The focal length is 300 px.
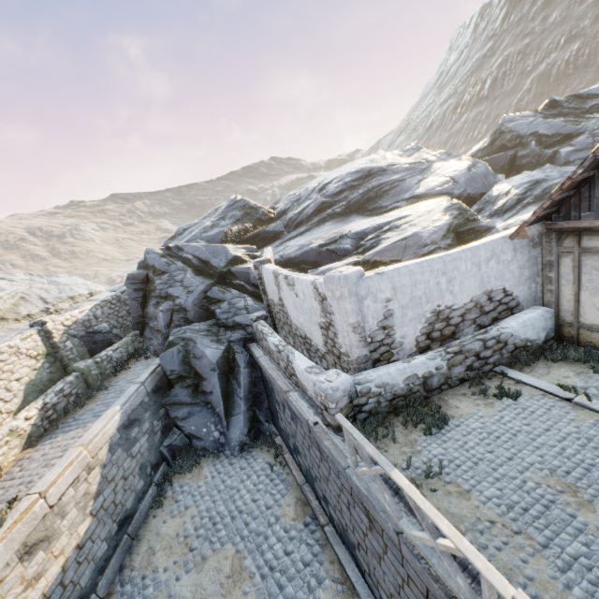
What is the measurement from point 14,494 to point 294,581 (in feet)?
23.1

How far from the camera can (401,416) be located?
6488 mm

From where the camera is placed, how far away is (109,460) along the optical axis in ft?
29.7

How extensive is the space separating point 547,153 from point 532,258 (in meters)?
16.8

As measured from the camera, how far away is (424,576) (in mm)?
3947

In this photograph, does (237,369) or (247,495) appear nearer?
(247,495)

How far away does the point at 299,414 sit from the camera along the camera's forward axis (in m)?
7.63

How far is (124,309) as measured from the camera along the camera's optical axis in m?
16.4

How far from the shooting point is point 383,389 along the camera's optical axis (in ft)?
21.3

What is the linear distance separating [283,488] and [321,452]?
315cm

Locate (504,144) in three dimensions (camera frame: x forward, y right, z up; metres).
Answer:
(21.62, 14.77, 11.18)

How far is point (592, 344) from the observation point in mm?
6680

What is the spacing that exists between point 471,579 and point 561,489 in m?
1.96

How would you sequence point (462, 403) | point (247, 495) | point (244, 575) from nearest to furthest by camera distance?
point (462, 403), point (244, 575), point (247, 495)

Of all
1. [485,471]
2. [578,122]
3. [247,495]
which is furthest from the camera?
[578,122]

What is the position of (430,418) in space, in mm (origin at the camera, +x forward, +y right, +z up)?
(5902, 2591, -2352)

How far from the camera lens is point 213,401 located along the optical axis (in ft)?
38.9

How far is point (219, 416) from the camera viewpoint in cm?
1186

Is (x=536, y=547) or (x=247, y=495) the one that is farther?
(x=247, y=495)

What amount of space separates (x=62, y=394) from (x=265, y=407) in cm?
730

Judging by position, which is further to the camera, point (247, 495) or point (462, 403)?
point (247, 495)

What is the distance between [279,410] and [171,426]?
521 centimetres

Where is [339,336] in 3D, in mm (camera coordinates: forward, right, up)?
(6934, 921, -856)
